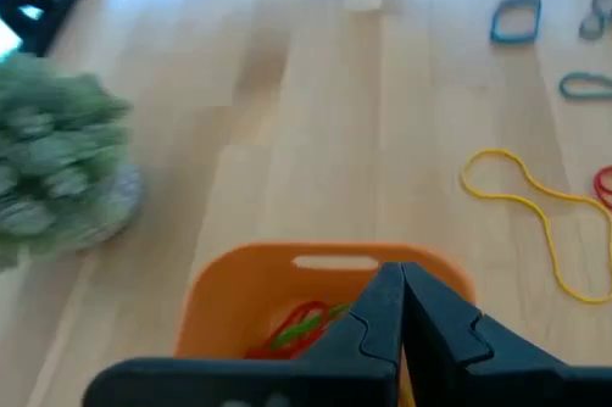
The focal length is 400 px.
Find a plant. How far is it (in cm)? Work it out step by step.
Location: (40, 130)
Opposite edges: (43, 61), (43, 252)
Size in the image = 252 - 61 = 191 px
Physical size ≈ 11.8 cm
Depth = focal length * physical size / size in the image = 400 * 11.8 / 191 = 24.7 cm
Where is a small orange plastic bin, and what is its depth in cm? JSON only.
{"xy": [252, 285], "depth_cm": 22.6}
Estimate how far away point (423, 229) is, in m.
0.287
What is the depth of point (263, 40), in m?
0.410
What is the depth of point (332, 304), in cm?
26.3
